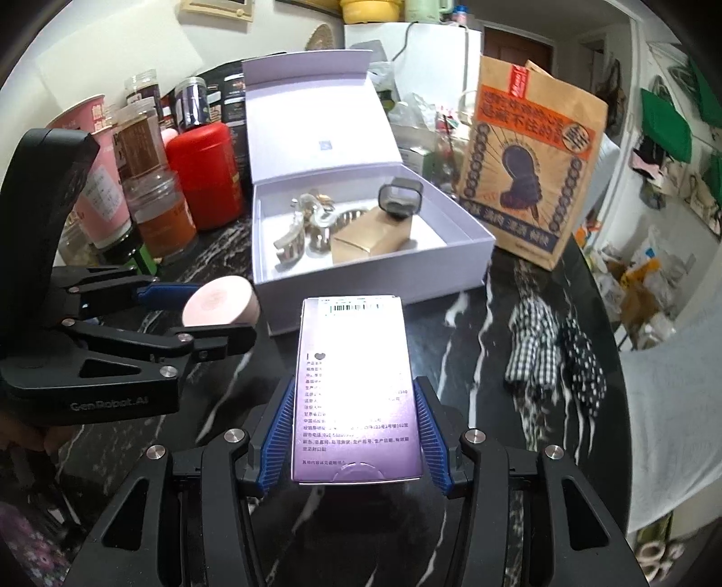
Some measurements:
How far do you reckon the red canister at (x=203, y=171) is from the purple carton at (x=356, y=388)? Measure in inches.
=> 13.9 inches
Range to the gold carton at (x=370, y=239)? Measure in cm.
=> 25.9 centimeters
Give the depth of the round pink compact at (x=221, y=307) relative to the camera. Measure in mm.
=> 151 millimeters
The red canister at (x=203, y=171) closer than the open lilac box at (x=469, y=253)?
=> No
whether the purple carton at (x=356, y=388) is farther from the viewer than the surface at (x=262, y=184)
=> No
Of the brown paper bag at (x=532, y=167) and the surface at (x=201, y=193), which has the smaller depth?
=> The brown paper bag at (x=532, y=167)
